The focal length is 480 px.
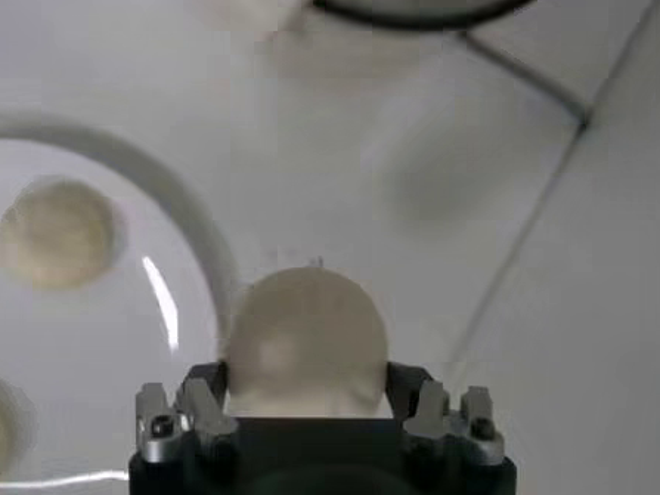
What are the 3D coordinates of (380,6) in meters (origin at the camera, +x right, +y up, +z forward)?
(0.031, 0.152, 0.313)

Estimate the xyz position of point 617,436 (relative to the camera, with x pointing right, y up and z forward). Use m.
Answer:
(0.339, -0.224, 0.599)

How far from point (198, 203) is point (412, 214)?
211 mm

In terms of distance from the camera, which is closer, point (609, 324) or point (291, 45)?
point (291, 45)

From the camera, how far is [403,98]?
480 mm

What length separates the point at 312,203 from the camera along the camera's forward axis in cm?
46.3

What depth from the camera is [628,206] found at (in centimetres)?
56.7

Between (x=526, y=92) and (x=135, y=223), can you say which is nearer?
(x=135, y=223)

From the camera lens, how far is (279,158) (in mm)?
450

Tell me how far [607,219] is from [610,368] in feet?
0.570

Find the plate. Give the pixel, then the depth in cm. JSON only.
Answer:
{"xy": [133, 312], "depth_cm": 41.9}

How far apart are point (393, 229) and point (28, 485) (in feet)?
1.369

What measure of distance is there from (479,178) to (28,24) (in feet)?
1.432

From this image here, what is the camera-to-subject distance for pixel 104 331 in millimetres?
416

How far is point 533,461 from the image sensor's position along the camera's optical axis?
568mm

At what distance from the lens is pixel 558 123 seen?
53.1cm

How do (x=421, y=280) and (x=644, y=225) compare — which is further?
(x=644, y=225)

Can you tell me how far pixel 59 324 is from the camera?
0.405 meters
